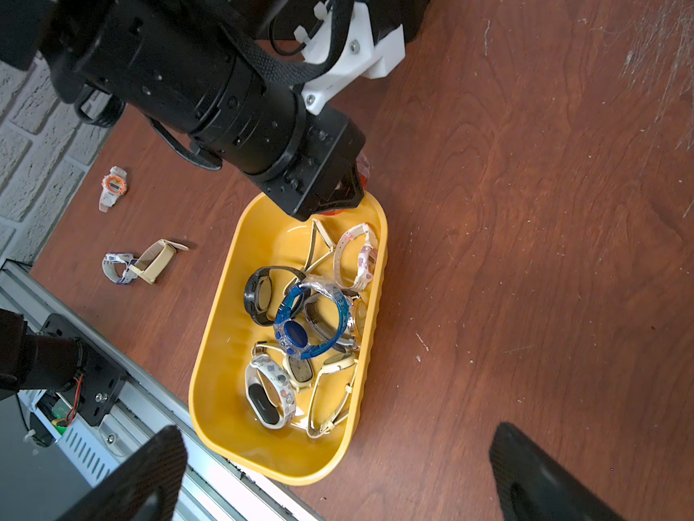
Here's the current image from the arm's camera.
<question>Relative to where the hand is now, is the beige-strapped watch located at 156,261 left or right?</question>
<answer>left</answer>
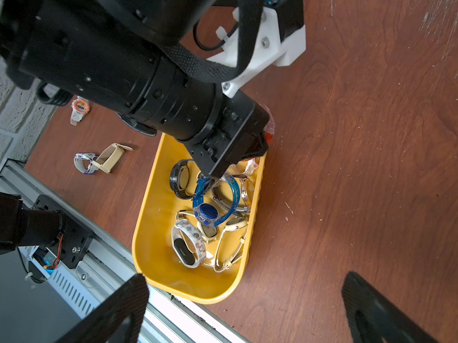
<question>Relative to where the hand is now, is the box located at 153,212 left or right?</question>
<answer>left</answer>
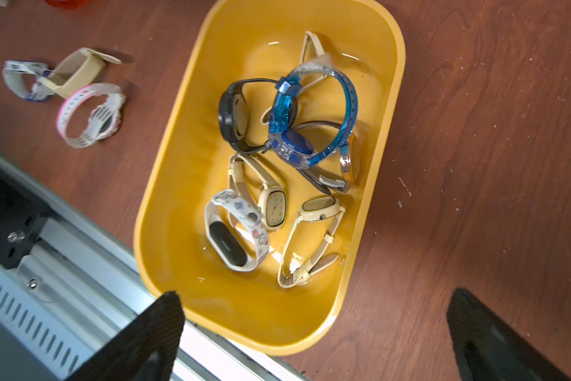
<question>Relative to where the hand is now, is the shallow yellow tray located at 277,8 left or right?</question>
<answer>left</answer>
